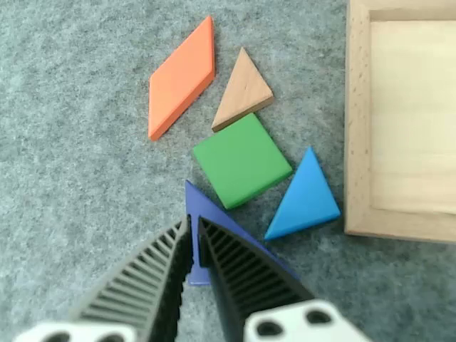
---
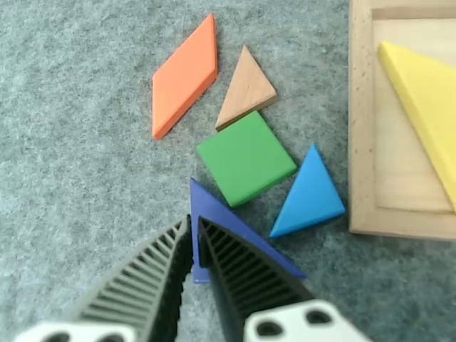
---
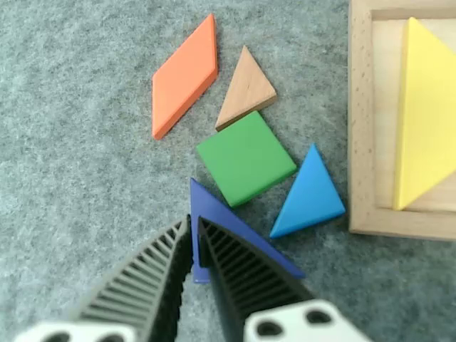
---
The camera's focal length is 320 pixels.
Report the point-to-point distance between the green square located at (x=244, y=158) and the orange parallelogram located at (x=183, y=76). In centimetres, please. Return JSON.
{"estimate_cm": 5.8}
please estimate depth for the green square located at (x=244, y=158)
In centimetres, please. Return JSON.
{"estimate_cm": 14.9}
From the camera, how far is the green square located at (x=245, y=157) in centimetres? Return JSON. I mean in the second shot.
{"estimate_cm": 15.0}
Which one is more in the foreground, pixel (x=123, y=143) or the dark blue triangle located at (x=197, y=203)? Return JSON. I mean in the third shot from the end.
{"estimate": "dark blue triangle located at (x=197, y=203)"}
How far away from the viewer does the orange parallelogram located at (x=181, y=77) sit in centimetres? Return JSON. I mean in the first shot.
{"estimate_cm": 17.1}
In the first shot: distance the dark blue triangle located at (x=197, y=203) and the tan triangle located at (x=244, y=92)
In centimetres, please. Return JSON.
{"estimate_cm": 6.1}
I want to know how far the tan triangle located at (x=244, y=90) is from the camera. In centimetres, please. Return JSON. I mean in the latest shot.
{"estimate_cm": 16.2}
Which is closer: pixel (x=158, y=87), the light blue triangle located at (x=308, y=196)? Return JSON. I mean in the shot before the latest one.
{"estimate": "light blue triangle located at (x=308, y=196)"}
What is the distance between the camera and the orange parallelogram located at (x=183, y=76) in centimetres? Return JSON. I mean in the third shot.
{"estimate_cm": 17.2}
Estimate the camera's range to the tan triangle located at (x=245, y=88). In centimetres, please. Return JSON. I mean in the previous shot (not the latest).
{"estimate_cm": 16.2}
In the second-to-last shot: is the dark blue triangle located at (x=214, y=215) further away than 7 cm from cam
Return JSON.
{"estimate": true}
